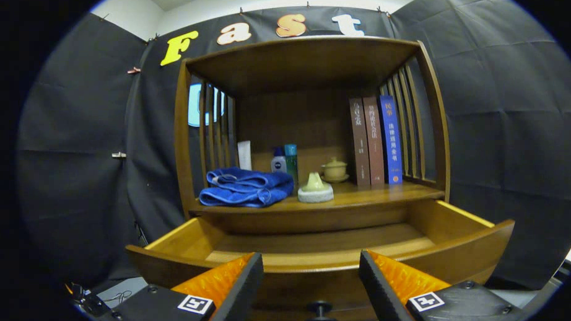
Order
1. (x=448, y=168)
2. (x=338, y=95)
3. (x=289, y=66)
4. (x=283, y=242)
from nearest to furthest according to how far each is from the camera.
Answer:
1. (x=448, y=168)
2. (x=283, y=242)
3. (x=289, y=66)
4. (x=338, y=95)

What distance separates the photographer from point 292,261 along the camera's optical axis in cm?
33.0

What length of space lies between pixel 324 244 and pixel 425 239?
22.2 centimetres

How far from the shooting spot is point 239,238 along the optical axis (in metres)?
0.44

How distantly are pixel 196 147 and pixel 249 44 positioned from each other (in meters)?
0.80

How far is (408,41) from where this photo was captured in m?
0.31

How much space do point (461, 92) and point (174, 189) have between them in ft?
5.64

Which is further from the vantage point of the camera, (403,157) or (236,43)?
(236,43)

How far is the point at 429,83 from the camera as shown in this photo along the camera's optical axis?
1.072 feet

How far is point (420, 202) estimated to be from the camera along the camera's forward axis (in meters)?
0.36

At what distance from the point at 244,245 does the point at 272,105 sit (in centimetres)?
54.2

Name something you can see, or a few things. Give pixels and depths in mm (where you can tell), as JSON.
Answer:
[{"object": "white tube", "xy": [244, 155], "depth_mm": 652}, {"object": "folded blue towel", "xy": [244, 187], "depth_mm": 425}, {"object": "wooden drawer", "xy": [467, 245]}, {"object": "countertop", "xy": [380, 194], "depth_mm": 387}, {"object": "lidded cup", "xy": [335, 170], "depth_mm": 587}]

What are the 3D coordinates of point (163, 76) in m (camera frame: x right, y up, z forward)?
(-0.855, 0.664, 1.084)

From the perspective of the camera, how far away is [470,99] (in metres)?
0.62

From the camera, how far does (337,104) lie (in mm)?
677

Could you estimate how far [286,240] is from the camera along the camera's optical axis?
0.42m

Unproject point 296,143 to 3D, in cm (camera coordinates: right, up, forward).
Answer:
(3.9, 6.8, 70.2)
